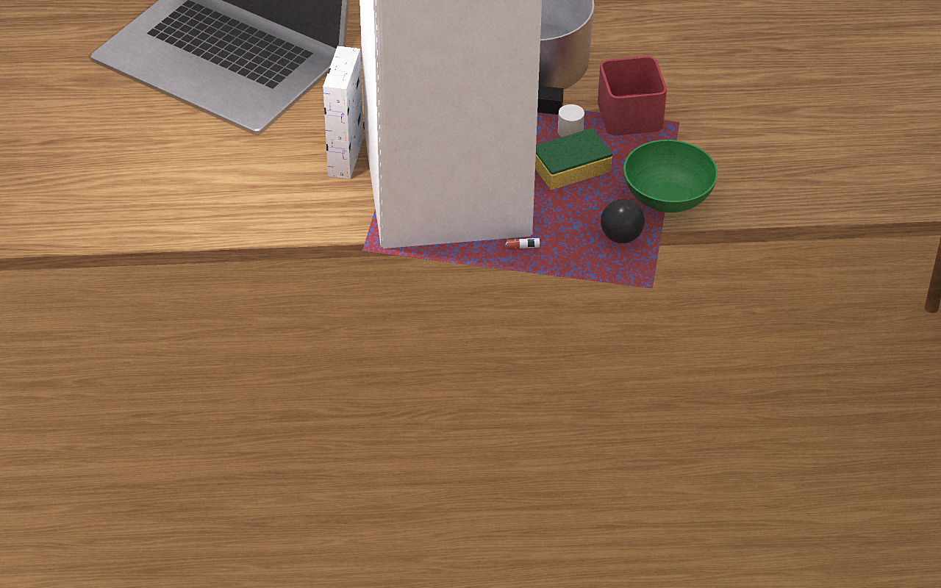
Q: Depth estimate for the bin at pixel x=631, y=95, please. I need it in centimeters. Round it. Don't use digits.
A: three hundred twenty-seven centimetres
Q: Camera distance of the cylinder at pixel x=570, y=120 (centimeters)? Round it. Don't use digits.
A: three hundred twenty-nine centimetres
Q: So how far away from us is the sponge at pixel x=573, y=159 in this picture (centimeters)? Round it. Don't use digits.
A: three hundred twenty-two centimetres
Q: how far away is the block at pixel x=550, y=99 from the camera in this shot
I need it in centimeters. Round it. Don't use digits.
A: three hundred thirty-four centimetres
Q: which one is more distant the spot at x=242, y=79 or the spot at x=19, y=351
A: the spot at x=19, y=351
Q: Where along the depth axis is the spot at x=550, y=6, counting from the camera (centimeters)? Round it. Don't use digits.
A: three hundred forty-nine centimetres
